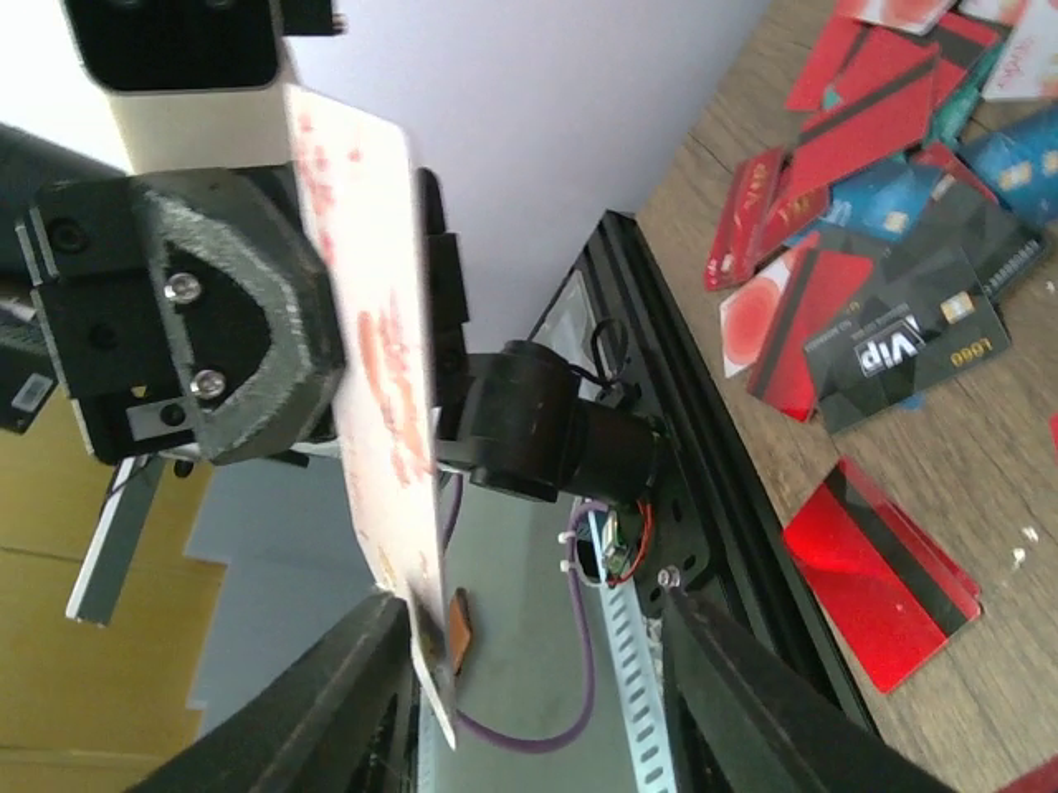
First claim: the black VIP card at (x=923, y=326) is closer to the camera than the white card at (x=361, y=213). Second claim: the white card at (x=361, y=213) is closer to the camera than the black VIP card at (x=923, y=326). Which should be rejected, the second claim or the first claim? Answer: the first claim
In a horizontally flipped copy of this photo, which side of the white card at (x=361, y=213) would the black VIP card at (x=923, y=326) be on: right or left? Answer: left
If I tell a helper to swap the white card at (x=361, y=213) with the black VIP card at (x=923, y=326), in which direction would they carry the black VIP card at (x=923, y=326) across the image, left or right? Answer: left
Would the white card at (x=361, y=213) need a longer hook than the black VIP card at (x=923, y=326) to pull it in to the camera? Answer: no
